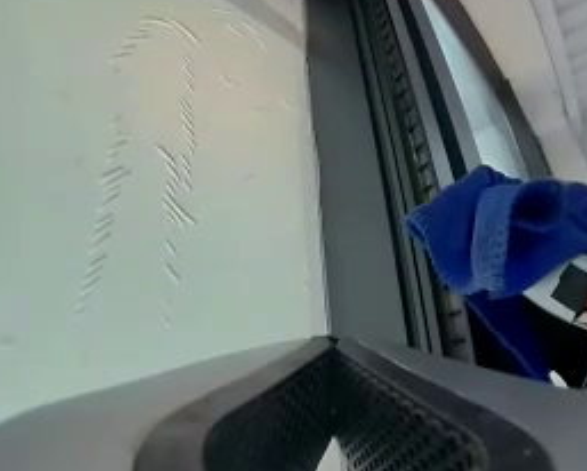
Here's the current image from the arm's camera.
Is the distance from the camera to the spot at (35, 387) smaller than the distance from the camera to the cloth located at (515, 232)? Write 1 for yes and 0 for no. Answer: 1
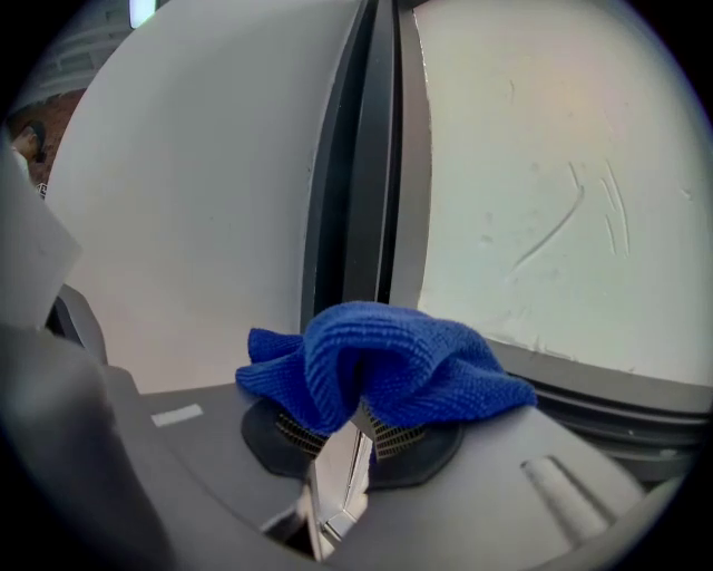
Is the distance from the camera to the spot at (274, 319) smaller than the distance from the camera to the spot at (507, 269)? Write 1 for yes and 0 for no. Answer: 0
